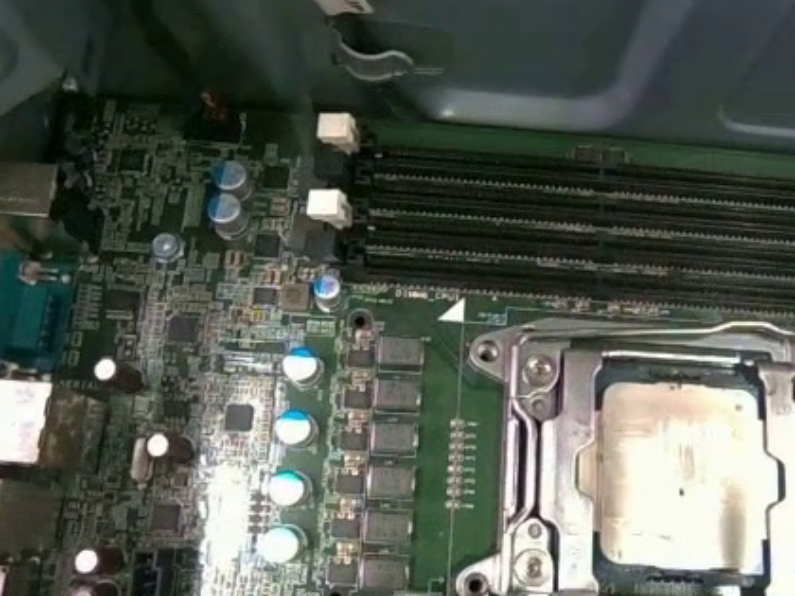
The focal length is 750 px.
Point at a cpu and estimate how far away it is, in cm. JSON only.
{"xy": [678, 470], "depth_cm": 17.9}
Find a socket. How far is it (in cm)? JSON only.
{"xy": [536, 451], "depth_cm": 18.2}
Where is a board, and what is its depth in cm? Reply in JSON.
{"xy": [226, 356], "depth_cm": 18.5}
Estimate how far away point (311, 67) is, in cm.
18.6
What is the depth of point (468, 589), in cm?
17.8
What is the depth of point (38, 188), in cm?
16.5
